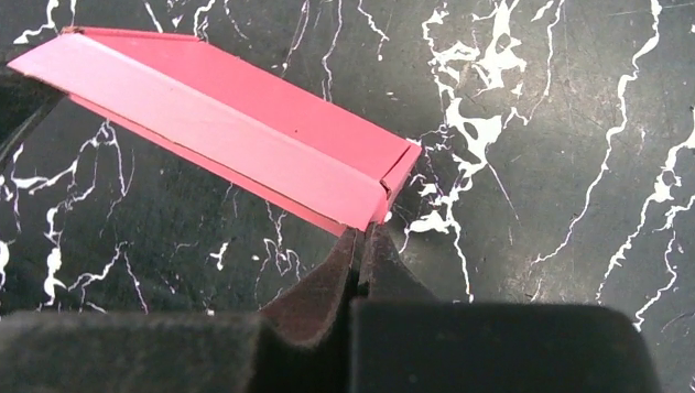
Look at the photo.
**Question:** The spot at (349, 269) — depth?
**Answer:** around 10.4 cm

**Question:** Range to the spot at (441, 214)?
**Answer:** around 23.4 cm

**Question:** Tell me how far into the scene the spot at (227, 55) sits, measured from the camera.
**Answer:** around 23.4 cm

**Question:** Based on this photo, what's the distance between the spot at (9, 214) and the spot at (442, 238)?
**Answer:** around 24.5 cm

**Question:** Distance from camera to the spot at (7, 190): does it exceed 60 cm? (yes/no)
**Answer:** no

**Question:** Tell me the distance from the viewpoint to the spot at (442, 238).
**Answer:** around 23.7 cm

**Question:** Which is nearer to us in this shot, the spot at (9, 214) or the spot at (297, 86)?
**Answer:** the spot at (297, 86)

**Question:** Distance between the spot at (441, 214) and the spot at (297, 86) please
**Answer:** around 9.5 cm

